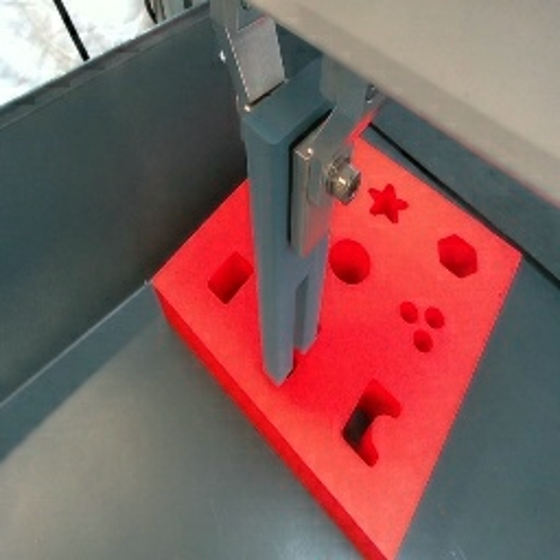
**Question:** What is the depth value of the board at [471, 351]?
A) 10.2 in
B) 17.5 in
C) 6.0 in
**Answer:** A

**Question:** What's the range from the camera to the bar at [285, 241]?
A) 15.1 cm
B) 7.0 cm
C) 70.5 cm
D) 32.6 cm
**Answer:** A

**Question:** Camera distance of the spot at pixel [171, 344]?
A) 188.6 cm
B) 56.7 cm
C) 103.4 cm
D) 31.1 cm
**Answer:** D

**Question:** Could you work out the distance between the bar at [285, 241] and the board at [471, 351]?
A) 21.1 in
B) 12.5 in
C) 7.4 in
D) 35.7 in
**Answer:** C

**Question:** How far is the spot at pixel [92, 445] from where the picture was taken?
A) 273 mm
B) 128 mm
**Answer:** A

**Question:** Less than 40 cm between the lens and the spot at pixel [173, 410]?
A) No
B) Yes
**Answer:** B

